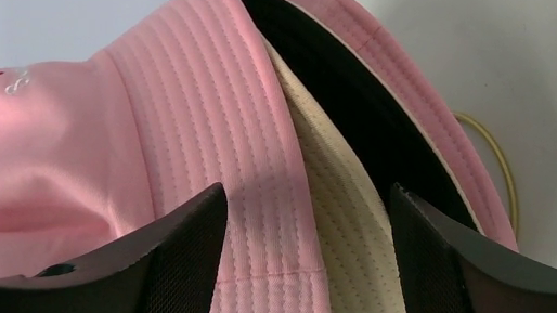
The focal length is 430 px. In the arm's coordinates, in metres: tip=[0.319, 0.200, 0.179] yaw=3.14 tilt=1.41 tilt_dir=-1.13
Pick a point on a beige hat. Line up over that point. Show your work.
Beige hat: at (358, 249)
Spot straight below the gripper: (330, 191)
Offset right in the picture ≈ -0.005 m (as if seen from straight overhead; perspective puts the point's pixel right of the landing spot)
Offset up in the picture ≈ -0.021 m
Picture right, in the arm's axes = (cos(yaw), sin(yaw)) = (cos(3.14), sin(3.14)) = (-1.000, 0.002)
Picture up, in the arm's axes = (-sin(yaw), cos(yaw)) = (-0.002, -1.000)
Move = offset right × picture right + offset up × picture up = -0.005 × (-1.000, 0.002) + (-0.021) × (-0.002, -1.000) = (0.005, 0.021) m
Goal = tip + move = (0.319, 0.200) + (0.005, 0.021) = (0.324, 0.221) m
Length of the move = √(0.005² + 0.021²) = 0.022 m
Lined up already (within 0.02 m)? 0.022 ≥ 0.02, so no
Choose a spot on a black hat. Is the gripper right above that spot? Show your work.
Black hat: at (362, 107)
Spot straight below the gripper: (330, 191)
Offset right in the picture ≈ 0.007 m
Offset up in the picture ≈ 0.030 m
Picture right, in the arm's axes = (cos(yaw), sin(yaw)) = (cos(3.14), sin(3.14)) = (-1.000, 0.002)
Picture up, in the arm's axes = (-sin(yaw), cos(yaw)) = (-0.002, -1.000)
Move = offset right × picture right + offset up × picture up = 0.007 × (-1.000, 0.002) + 0.030 × (-0.002, -1.000) = (-0.007, -0.030) m
Goal = tip + move = (0.319, 0.200) + (-0.007, -0.030) = (0.312, 0.170) m
Length of the move = √((-0.007)² + (-0.030)²) = 0.031 m
Lined up (within 0.02 m)? 0.031 ≥ 0.02, so no
